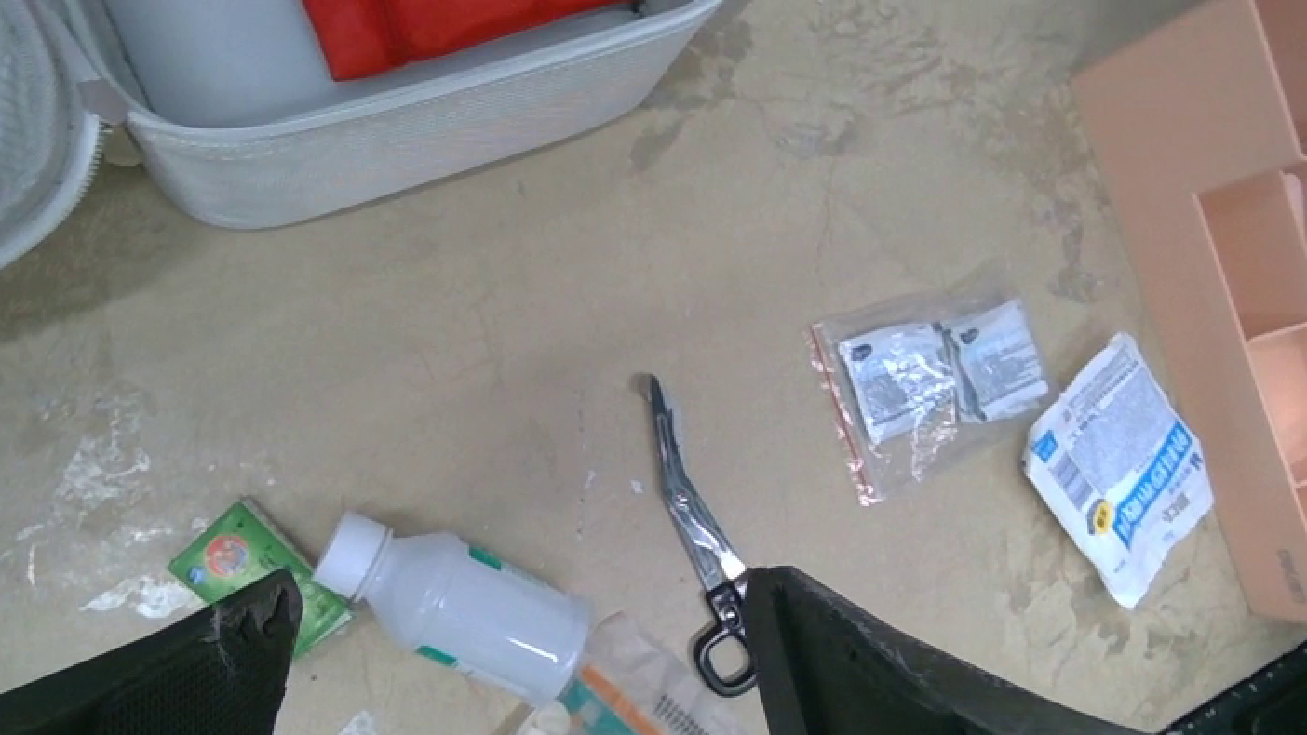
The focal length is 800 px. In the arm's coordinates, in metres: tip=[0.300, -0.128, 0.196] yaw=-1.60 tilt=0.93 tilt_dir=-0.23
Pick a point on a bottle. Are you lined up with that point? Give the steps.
Bottle: pixel (460, 605)
Going straight down, the gripper lands at: (447, 547)
Offset right in the image ≈ 0.004 m
Offset up in the image ≈ -0.020 m
Image right, in the arm's axes = (cos(yaw), sin(yaw)) = (cos(-1.60), sin(-1.60)) = (-0.029, -1.000)
Image up, in the arm's axes = (-sin(yaw), cos(yaw)) = (1.000, -0.029)
Move = offset right · image right + offset up · image up = 0.004 · (-0.029, -1.000) + (-0.020) · (1.000, -0.029) = (-0.020, -0.003) m
Goal = tip + move = (0.300, -0.128) + (-0.020, -0.003) = (0.280, -0.131) m
Distance to move = √((-0.020)² + (-0.003)²) = 0.02022 m
Lined up (within 0.02 m)? 0.02022 ≥ 0.02, so no
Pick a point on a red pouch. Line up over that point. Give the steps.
Red pouch: pixel (362, 38)
Going straight down, the gripper lands at: (447, 547)
Offset right in the image ≈ -0.037 m
Offset up in the image ≈ 0.189 m
Image right, in the arm's axes = (cos(yaw), sin(yaw)) = (cos(-1.60), sin(-1.60)) = (-0.029, -1.000)
Image up, in the arm's axes = (-sin(yaw), cos(yaw)) = (1.000, -0.029)
Move = offset right · image right + offset up · image up = -0.037 · (-0.029, -1.000) + 0.189 · (1.000, -0.029) = (0.190, 0.032) m
Goal = tip + move = (0.300, -0.128) + (0.190, 0.032) = (0.490, -0.096) m
Distance to move = √(0.190² + 0.032²) = 0.193 m
Lined up already (within 0.02 m)? 0.193 ≥ 0.02, so no
